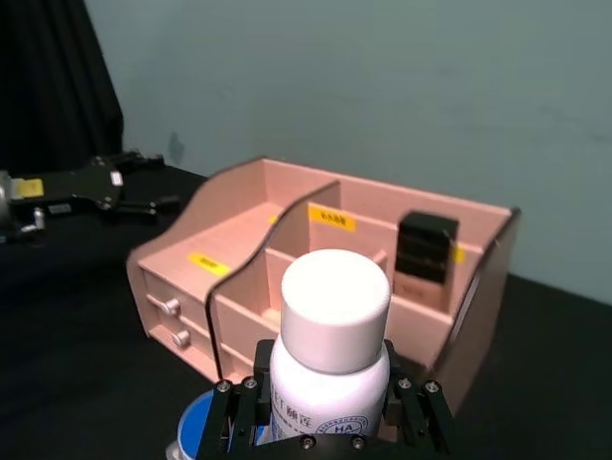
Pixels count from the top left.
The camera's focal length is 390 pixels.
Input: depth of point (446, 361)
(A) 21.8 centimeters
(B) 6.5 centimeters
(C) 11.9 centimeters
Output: (A) 21.8 centimeters
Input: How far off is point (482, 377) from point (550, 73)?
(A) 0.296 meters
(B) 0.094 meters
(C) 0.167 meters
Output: (A) 0.296 meters
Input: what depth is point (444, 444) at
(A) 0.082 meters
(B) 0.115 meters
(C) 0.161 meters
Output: (B) 0.115 meters
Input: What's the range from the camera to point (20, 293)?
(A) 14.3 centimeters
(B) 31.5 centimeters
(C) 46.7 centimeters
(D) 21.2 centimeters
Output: (C) 46.7 centimeters
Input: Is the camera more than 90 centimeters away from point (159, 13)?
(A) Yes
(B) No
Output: (B) No
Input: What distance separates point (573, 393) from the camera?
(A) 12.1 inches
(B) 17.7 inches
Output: (A) 12.1 inches
